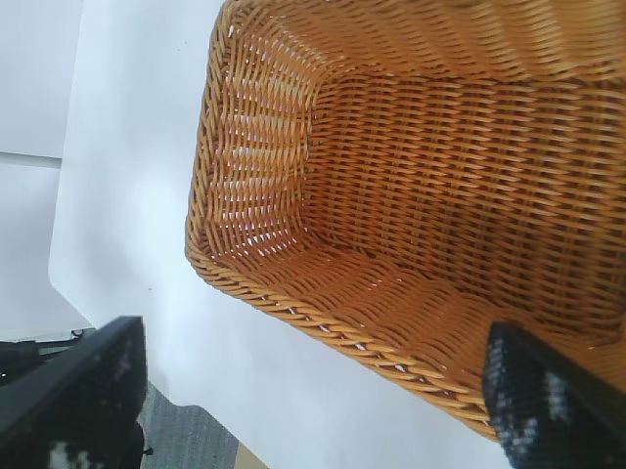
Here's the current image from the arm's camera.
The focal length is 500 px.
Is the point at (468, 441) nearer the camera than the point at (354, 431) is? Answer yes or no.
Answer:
Yes
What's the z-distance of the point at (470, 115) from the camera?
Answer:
Around 29.1 cm
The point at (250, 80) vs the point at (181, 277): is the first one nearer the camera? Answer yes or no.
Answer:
Yes
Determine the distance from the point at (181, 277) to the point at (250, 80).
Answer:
Around 22.6 cm
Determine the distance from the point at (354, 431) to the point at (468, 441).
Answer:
Around 8.2 cm
